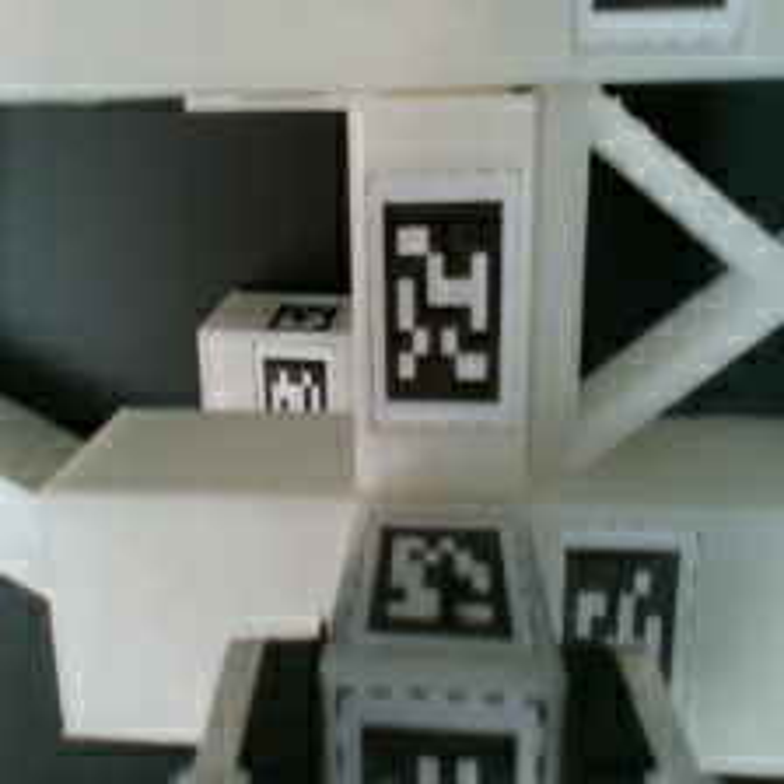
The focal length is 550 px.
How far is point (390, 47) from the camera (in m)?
0.092
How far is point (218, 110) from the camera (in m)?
0.191
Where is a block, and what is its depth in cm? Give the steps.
Location: (442, 663)
Endpoints: (327, 645), (551, 645)
Apparent size = 551 - 327 = 224 px
Actual size ≈ 2.7 cm
Distance from the camera = focal length * actual size / apparent size = 550 * 2.7 / 224 = 6.6 cm
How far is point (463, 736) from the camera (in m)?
0.066
